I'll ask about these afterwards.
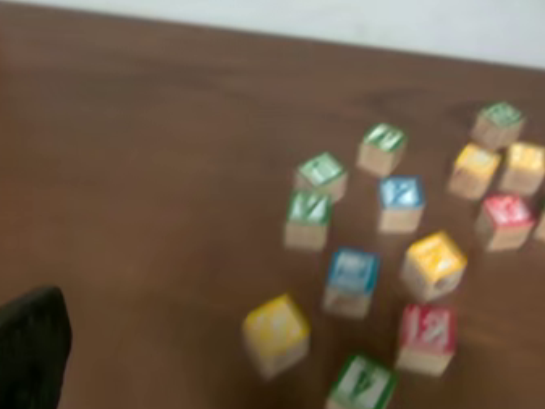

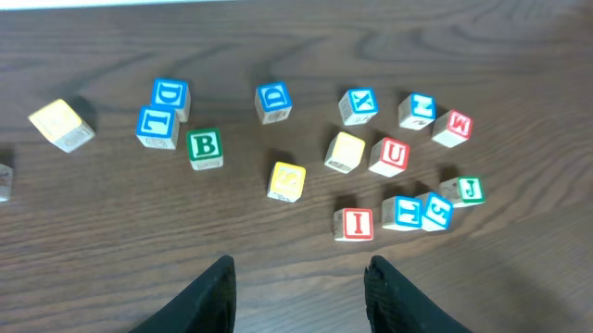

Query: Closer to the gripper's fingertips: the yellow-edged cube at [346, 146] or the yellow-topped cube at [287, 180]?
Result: yellow-topped cube
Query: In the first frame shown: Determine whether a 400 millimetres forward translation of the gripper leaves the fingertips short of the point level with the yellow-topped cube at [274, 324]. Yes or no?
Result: no
